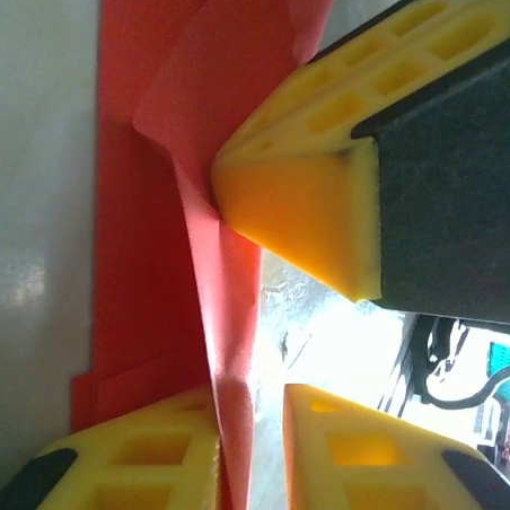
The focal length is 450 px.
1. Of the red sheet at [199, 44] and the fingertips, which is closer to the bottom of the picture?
the fingertips
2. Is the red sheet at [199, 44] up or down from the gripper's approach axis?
up
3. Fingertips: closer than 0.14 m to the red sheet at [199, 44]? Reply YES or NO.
YES
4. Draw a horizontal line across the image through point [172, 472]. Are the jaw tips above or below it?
above
